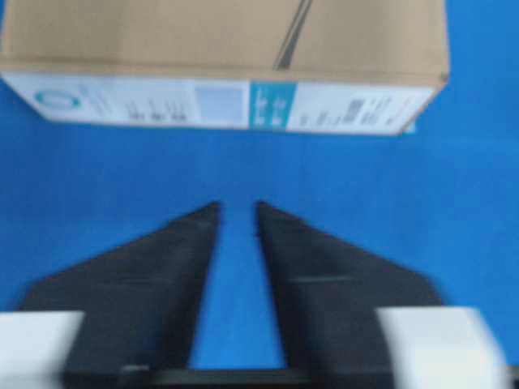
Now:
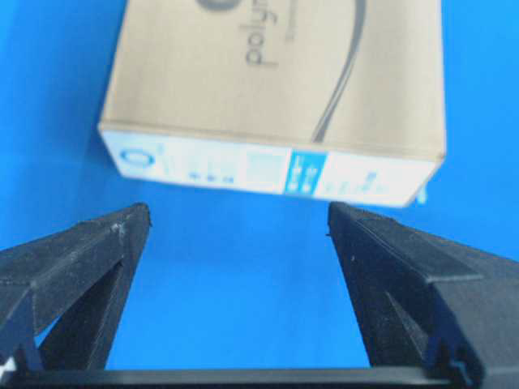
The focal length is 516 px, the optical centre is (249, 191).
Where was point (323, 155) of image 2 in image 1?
[292, 85]
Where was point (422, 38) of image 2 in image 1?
out of view
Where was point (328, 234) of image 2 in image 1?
[304, 175]
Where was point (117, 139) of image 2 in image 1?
[25, 81]
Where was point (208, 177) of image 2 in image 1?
[154, 116]
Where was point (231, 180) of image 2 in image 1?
[183, 117]
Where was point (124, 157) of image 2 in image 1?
[41, 100]
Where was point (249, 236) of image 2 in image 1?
[210, 184]
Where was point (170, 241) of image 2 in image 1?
[115, 198]
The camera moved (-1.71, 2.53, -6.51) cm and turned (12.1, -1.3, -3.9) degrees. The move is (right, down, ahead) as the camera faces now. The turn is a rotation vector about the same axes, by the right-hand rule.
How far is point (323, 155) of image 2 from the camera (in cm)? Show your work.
Same point in image 1: (292, 85)
Lens distortion: small
Corrected for the turn = (292, 85) rotated by (-12.1, 1.3, 3.9) degrees = (306, 199)
Shift in y = 199 - 155 = 44 px
Pixels from centre = 199 - 191 = 8 px
Depth = (focal length · move down - pixels from centre · move ahead) / shift = (516 · 2.53 - 8 · (-6.51)) / 44 = (1305.48 - (-52.08)) / 44 = 1357.56 / 44 = 30.9 cm
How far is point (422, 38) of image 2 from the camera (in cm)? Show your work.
Same point in image 1: out of view, so can't triangulate
Estimated depth ≈ 33.0 cm
